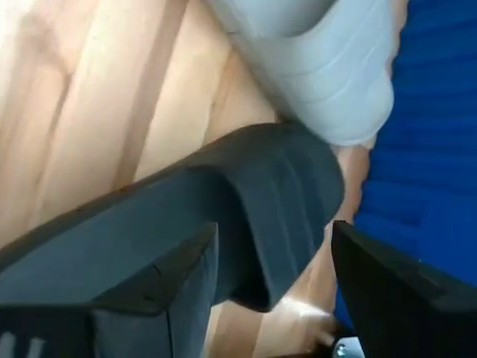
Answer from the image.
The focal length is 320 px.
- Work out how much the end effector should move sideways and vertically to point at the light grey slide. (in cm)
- Right: 2.6 cm / up: 6.3 cm.
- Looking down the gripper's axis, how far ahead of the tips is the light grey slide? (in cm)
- 10.0 cm.
